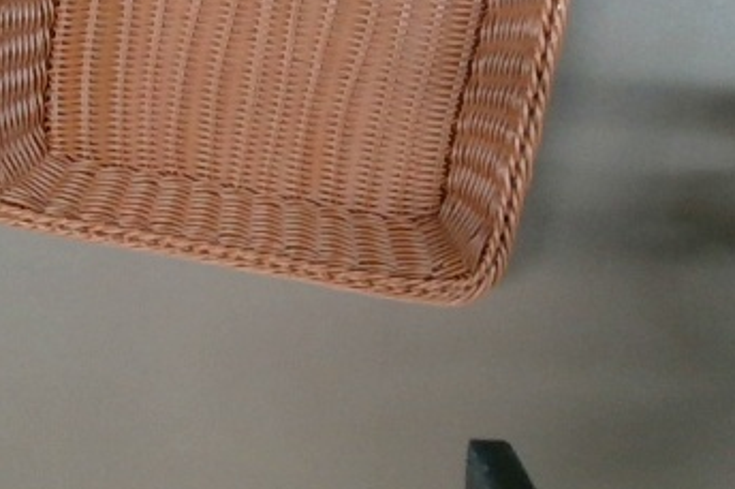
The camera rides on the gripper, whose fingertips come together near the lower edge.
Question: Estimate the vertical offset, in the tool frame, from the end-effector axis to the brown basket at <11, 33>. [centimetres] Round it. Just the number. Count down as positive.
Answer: -12

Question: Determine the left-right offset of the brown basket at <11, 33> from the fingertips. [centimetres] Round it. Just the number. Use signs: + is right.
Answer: -15

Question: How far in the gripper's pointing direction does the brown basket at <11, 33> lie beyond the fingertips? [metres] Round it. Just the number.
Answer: 0.36

